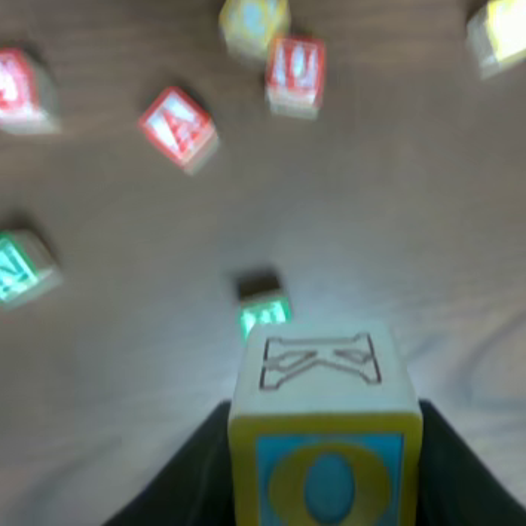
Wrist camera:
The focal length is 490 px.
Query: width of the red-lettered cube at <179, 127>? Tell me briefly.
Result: About 0.031 m across.
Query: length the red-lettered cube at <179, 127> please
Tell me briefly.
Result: around 0.046 m
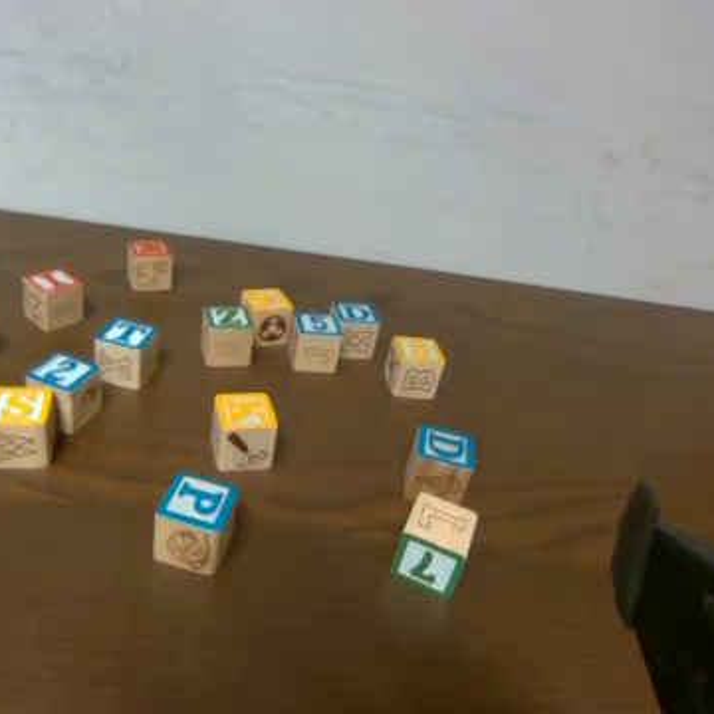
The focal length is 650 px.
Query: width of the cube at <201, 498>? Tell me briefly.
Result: About 0.032 m across.
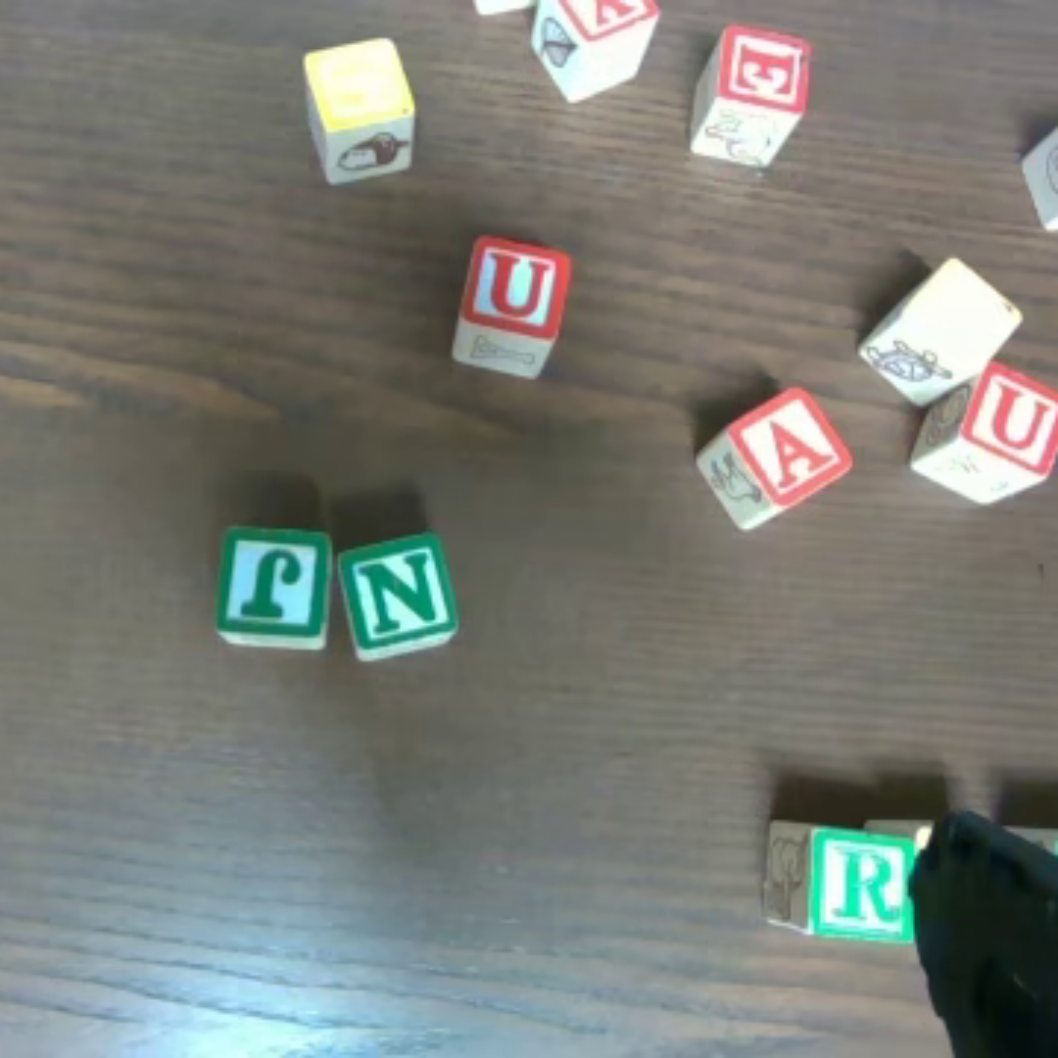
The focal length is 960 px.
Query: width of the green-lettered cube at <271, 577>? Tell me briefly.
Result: About 0.029 m across.
